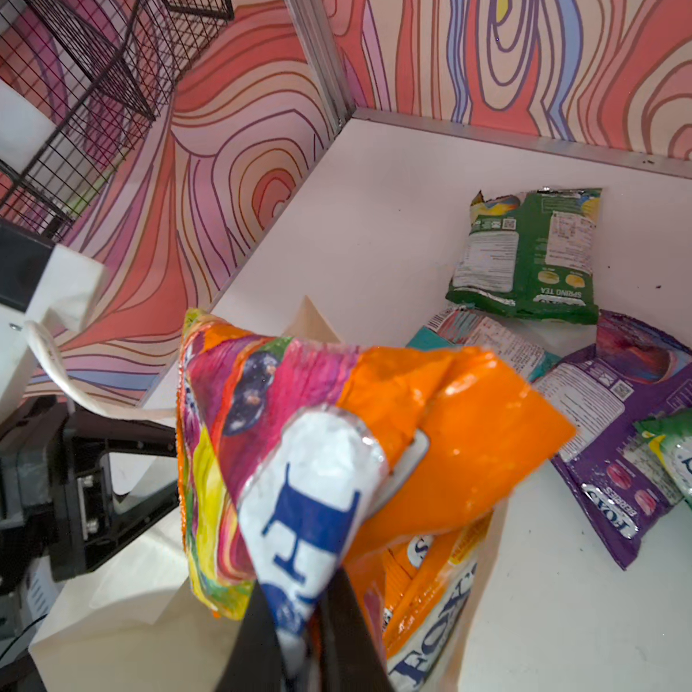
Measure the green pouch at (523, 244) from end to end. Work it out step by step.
Physical span: about 13.4 cm
Edges: (521, 318), (526, 192)
Span in pixels = sqrt((526 - 521)^2 + (318 - 192)^2) = 126 px
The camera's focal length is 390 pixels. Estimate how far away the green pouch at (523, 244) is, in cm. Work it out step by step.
Depth = focal length * physical span / span in pixels = 390 * 13.4 / 126 = 41.5 cm
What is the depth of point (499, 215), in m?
0.42
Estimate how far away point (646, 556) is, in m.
0.30
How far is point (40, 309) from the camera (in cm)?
16.6
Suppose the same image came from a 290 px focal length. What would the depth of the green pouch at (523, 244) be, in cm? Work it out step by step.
Depth = focal length * physical span / span in pixels = 290 * 13.4 / 126 = 30.8 cm
